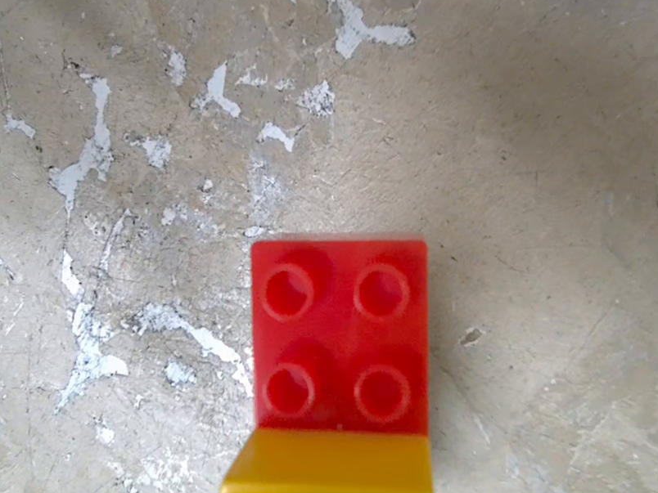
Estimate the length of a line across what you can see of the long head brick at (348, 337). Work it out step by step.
Physical size ≈ 3.2 cm
Edges: (253, 337), (428, 337)
Apparent size = 428 - 253 = 175 px
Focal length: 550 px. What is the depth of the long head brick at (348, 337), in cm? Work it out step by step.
Distance = focal length × physical size / apparent size = 550 × 3.2 / 175 = 10.1 cm
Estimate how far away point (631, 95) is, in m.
0.212
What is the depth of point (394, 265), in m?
0.097
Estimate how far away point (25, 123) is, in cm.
25.1
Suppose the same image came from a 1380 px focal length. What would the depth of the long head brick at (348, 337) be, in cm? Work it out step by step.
Distance = focal length × physical size / apparent size = 1380 × 3.2 / 175 = 25.2 cm
